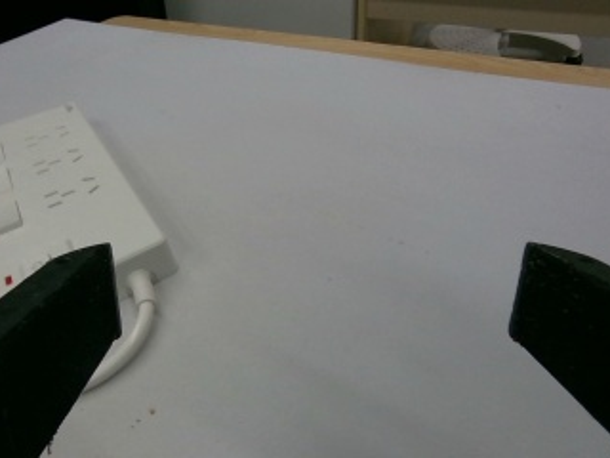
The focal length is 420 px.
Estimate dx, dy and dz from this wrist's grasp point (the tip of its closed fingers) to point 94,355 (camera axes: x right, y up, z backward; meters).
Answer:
(-0.042, -0.019, 0.034)

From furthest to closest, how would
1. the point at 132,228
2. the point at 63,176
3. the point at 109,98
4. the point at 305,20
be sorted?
the point at 305,20
the point at 109,98
the point at 63,176
the point at 132,228

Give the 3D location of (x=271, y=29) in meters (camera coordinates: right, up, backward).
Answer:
(-0.127, 0.747, -1.543)

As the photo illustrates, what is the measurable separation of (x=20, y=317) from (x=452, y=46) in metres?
1.911

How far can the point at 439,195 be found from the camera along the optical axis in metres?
0.258

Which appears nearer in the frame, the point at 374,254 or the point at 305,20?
the point at 374,254

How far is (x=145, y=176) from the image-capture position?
0.290 m

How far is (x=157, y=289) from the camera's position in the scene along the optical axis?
0.213 meters

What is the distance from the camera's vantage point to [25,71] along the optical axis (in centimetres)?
46.7

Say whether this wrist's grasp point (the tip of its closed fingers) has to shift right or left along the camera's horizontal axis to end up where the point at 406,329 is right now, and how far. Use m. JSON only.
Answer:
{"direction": "right", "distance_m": 0.045}

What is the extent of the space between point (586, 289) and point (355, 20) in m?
1.533

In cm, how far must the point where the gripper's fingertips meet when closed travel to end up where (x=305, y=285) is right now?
10.1

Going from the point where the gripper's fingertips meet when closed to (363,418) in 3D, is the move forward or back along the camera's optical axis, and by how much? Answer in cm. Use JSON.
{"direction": "forward", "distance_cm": 4.9}

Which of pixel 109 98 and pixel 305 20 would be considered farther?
pixel 305 20

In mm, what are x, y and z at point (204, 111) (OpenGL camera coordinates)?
(-89, 103, -359)

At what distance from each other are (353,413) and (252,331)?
0.058 metres

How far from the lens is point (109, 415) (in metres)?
0.164

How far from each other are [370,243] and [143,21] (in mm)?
579

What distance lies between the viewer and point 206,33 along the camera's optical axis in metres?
0.573

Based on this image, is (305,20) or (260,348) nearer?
(260,348)

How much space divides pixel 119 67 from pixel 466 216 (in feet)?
1.337

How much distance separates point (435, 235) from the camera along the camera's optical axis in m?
0.233

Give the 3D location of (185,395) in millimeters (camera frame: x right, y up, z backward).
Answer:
(-50, -70, -170)

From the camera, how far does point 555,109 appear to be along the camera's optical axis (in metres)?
0.328

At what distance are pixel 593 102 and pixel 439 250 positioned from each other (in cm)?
21.6

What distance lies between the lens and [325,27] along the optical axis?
1478mm

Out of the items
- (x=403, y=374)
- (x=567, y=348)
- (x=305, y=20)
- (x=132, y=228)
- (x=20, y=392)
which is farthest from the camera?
(x=305, y=20)
